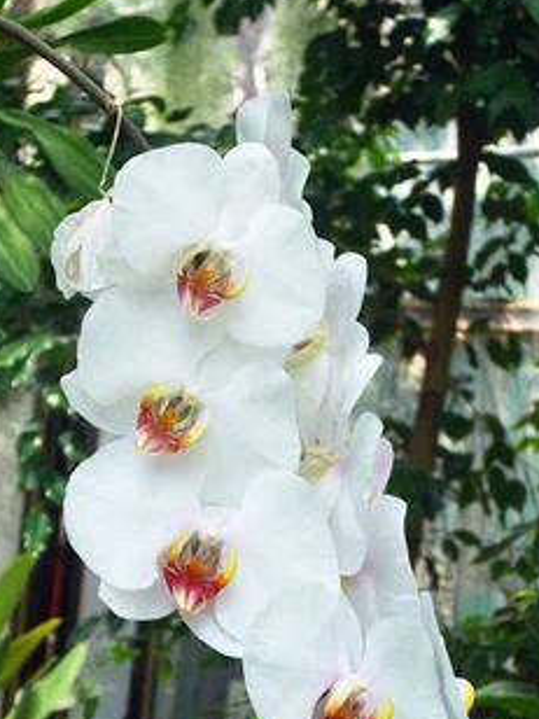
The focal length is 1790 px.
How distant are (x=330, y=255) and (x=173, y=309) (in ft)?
0.24

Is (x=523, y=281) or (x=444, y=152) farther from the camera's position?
(x=444, y=152)

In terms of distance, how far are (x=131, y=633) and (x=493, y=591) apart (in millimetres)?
913

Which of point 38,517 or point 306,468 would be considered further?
point 38,517

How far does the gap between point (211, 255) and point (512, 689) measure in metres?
1.74

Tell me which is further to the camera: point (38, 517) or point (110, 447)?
point (38, 517)

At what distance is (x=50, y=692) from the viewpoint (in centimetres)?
231

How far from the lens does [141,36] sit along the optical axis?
1.44m

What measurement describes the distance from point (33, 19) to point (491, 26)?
0.96 m

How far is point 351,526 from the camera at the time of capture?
21.3 inches

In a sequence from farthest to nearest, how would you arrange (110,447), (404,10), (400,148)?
(400,148), (404,10), (110,447)

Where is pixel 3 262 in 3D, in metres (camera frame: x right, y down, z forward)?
(-0.22, -0.08, 1.50)

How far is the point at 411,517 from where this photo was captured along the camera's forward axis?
9.00 feet

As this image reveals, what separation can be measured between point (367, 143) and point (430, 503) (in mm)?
722

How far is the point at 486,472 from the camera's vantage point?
322cm

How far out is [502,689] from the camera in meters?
2.19

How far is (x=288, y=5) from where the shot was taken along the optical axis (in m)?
3.27

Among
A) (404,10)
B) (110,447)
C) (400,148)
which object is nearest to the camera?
(110,447)

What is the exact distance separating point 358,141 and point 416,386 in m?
0.48

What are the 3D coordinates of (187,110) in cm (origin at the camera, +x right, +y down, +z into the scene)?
(-14, -42, 308)

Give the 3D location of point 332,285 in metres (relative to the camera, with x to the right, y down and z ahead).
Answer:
(0.02, -0.02, 0.61)

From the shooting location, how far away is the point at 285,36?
10.7ft

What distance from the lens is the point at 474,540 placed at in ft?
10.0
